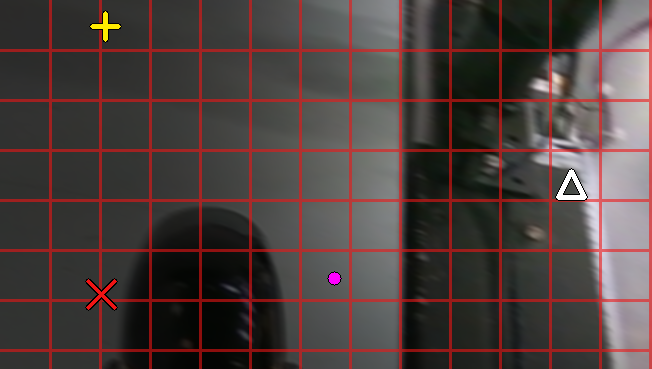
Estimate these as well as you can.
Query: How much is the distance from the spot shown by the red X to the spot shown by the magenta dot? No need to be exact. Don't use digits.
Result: Fourteen centimetres
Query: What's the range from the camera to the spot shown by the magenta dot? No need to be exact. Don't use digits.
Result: Forty-six centimetres
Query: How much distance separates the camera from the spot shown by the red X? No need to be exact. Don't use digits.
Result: Forty-one centimetres
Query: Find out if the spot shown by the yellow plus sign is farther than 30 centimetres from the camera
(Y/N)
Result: Y
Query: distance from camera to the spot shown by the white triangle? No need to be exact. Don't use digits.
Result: Fifty-seven centimetres
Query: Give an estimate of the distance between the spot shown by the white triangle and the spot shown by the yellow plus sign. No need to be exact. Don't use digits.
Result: Thirty-four centimetres
